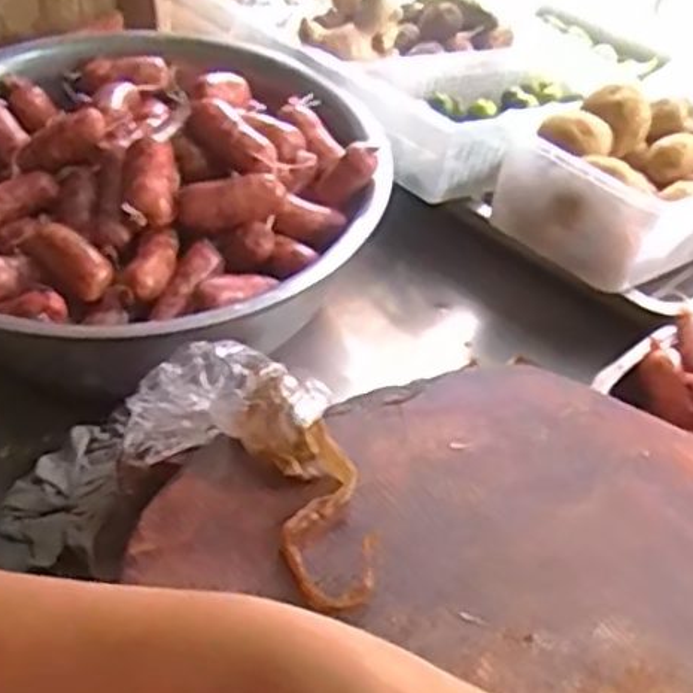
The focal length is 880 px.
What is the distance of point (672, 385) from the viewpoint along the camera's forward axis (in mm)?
605

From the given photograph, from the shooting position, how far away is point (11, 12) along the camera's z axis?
36.90 inches

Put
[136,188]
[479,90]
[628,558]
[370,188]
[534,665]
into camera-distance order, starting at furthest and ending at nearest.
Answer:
1. [479,90]
2. [370,188]
3. [136,188]
4. [628,558]
5. [534,665]

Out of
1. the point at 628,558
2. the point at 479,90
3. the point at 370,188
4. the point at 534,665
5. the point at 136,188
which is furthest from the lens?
the point at 479,90

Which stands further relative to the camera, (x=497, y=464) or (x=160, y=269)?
(x=160, y=269)

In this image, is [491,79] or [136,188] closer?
[136,188]

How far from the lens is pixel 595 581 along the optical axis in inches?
16.94

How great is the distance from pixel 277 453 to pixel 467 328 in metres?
0.323

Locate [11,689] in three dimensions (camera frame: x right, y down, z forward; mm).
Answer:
(-103, 105, 258)

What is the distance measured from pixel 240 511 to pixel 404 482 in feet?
0.293

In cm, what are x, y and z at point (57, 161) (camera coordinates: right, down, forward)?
(-19.5, -12.2, 60.8)

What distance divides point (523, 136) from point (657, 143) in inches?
4.58

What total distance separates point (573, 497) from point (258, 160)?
29.7cm

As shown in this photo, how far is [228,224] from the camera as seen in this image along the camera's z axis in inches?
23.25

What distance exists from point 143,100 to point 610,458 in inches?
18.45

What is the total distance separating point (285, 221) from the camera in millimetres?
610

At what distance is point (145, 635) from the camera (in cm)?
24.8

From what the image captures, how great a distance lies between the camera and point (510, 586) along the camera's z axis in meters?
0.426

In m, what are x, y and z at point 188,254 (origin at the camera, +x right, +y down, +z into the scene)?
(-0.105, -0.060, 0.592)

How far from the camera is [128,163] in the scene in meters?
0.595

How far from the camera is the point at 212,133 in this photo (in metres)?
0.599

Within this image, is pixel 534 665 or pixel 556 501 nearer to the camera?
pixel 534 665

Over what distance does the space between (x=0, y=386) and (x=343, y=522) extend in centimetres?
39.9
